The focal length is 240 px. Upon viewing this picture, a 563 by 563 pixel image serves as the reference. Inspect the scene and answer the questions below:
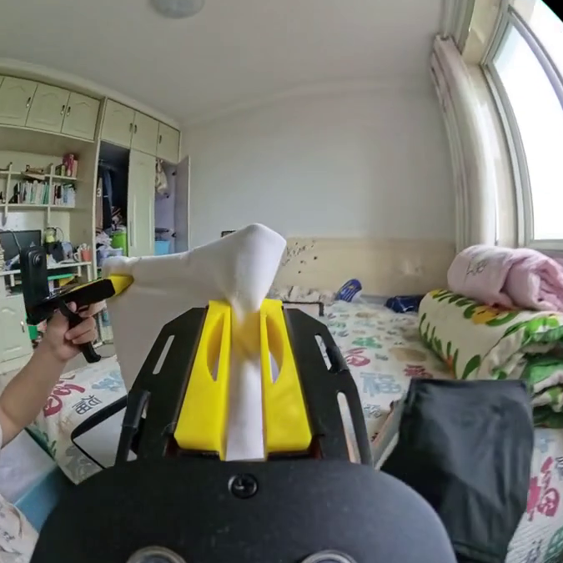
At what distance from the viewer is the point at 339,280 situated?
263.2 centimetres

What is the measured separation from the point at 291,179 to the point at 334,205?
0.620 metres

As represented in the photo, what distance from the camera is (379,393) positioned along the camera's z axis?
2.448ft

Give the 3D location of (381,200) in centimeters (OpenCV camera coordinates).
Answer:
(113.9, -91.6, 251.1)

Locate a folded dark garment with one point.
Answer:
(468, 449)

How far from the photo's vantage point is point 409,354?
1.100 m

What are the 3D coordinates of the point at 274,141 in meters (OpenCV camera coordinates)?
(-0.039, -1.822, 2.817)

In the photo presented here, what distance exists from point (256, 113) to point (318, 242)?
201.1 cm

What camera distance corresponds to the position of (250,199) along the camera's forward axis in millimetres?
2960

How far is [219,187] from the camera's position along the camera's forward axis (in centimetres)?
307.8

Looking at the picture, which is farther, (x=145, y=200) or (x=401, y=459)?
(x=145, y=200)

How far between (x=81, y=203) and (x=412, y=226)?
3895mm

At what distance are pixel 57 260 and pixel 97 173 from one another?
113.2 centimetres

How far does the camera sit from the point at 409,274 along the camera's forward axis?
243.3 centimetres

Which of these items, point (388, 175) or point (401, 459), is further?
point (388, 175)

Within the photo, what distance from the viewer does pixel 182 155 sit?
3.235 metres

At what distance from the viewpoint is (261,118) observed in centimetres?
283.9
